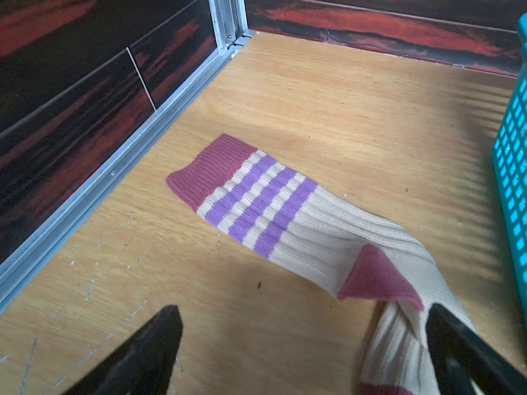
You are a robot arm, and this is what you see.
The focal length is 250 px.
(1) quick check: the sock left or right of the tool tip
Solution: Right
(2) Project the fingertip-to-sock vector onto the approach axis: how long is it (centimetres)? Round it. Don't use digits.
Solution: Eight centimetres
